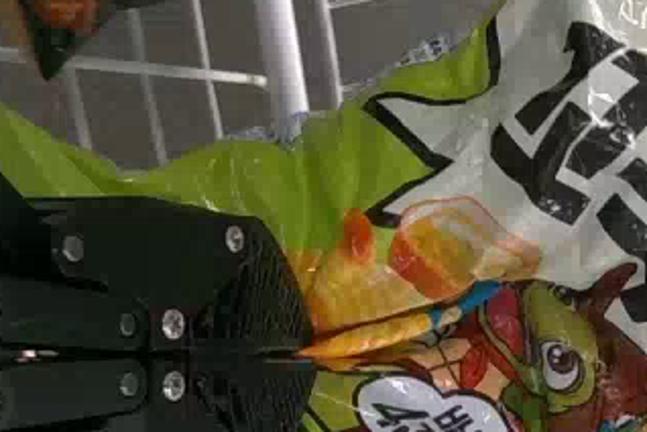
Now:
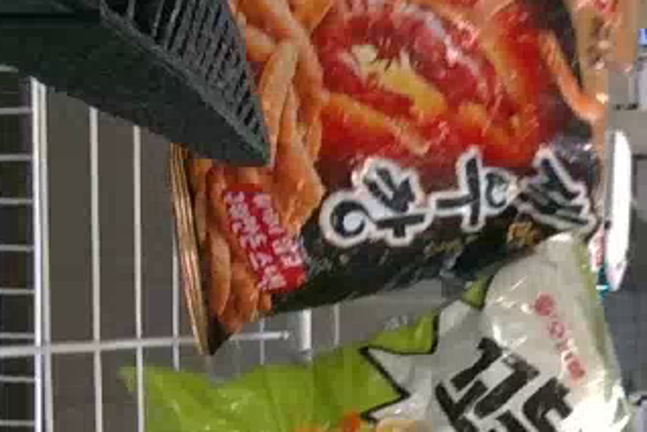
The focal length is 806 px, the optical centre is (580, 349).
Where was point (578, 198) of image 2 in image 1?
out of view
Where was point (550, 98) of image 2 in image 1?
out of view
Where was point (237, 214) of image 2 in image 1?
out of view
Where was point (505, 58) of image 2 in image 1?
out of view
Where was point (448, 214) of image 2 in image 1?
out of view
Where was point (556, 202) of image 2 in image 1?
out of view
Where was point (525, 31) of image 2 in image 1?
out of view
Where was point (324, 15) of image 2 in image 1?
out of view
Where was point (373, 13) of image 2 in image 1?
out of view
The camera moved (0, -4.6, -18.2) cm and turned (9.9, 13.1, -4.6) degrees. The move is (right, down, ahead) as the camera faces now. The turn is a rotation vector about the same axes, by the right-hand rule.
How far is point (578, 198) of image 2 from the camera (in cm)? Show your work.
Same point in image 1: out of view, so can't triangulate
Depth ≈ 37.2 cm
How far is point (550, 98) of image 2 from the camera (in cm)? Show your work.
Same point in image 1: out of view, so can't triangulate
Depth ≈ 35.5 cm
